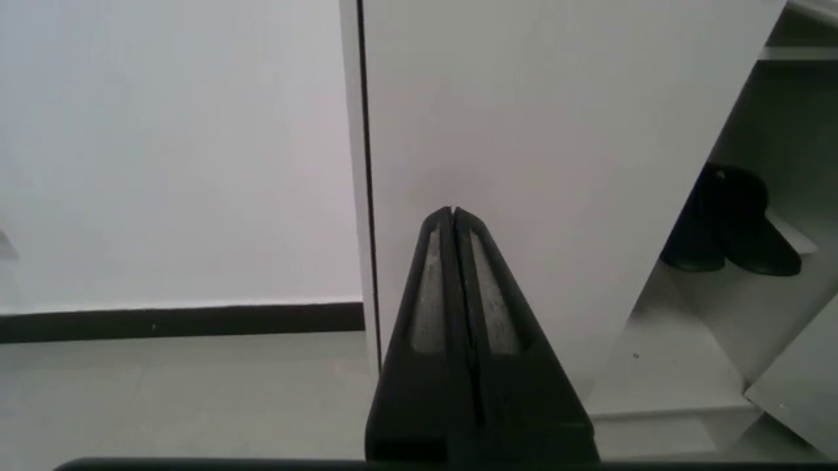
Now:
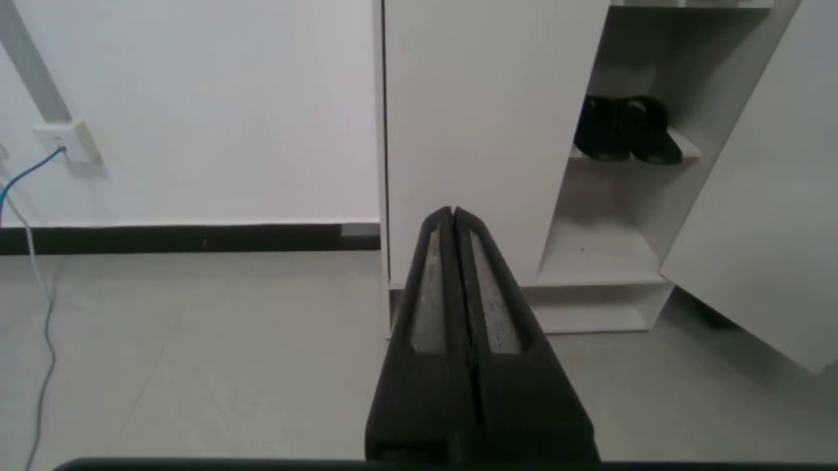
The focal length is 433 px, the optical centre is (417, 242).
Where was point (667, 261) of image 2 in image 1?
[759, 384]
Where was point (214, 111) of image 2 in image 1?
[147, 178]
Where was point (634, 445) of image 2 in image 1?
out of view
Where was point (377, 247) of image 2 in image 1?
[369, 330]
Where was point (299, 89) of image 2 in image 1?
[258, 149]
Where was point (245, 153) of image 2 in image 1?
[194, 227]
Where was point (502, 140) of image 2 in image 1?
[549, 266]
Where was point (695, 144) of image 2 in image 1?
[809, 237]
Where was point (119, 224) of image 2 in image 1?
[42, 309]
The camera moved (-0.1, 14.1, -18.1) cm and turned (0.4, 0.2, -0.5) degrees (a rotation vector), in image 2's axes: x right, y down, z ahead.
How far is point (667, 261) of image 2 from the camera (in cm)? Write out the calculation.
Match in image 1: (759, 384)
Lens distortion: small
Without the rotation = (759, 384) rotated by (-0.4, -0.2, 0.5) degrees = (756, 390)
Shift in y = 390 − 261 = 129 px
Pixels from centre = 390 − 242 = 148 px
Depth = (focal length × move down − pixels from centre × move ahead) / shift = (433 × 14.1 − 148 × (-18.1)) / 129 = (6105.3 − (-2678.8)) / 129 = 8784.1 / 129 = 68.1 cm
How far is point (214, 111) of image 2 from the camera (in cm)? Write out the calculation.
Match in image 1: (147, 178)
Lens distortion: small
Without the rotation = (147, 178) rotated by (-0.4, -0.2, 0.5) degrees = (146, 179)
Shift in x = 146 − 214 = -68 px
Pixels from centre = 146 − 417 = -271 px
Depth = (focal length × move right − pixels from centre × move ahead) / shift = (433 × (-0.1) − (-271) × (-18.1)) / (-68) = (-43.3 − 4905.1) / (-68) = -4948.4 / (-68) = 72.8 cm
